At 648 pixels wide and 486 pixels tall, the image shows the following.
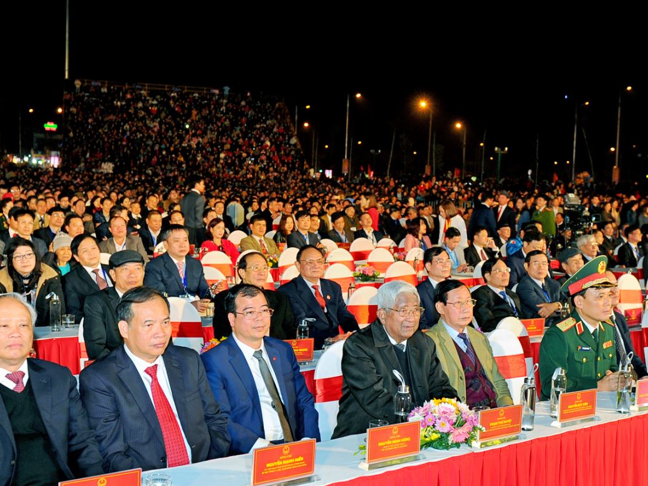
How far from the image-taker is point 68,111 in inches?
1381

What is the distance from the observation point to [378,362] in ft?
13.0

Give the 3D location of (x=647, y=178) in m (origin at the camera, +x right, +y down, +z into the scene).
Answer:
(14.70, -2.92, 38.28)

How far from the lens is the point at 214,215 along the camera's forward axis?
46.0 feet

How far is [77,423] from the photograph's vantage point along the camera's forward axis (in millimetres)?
3224

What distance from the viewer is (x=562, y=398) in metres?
3.74

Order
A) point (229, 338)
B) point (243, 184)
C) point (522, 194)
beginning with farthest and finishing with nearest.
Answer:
point (243, 184) → point (522, 194) → point (229, 338)

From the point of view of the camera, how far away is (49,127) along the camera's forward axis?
75759 millimetres

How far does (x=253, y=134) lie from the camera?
3766 centimetres

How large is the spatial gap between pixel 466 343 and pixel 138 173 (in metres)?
31.1

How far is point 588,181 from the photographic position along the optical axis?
112 feet

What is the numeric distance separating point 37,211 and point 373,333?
9879 mm

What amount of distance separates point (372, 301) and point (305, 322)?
4.41 ft

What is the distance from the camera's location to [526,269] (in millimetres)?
7463

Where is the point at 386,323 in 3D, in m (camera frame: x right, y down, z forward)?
(0.30, 0.39, 4.07)

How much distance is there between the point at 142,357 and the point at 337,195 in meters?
17.6

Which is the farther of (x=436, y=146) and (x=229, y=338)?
(x=436, y=146)

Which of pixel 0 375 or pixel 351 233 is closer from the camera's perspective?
pixel 0 375

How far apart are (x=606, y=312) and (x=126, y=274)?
2977 mm

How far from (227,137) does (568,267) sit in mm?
30407

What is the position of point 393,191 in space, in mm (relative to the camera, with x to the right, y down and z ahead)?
(2460, -1801, 29446)

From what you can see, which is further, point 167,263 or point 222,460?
point 167,263

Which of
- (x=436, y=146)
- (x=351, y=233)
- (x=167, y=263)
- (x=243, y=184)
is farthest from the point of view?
(x=436, y=146)
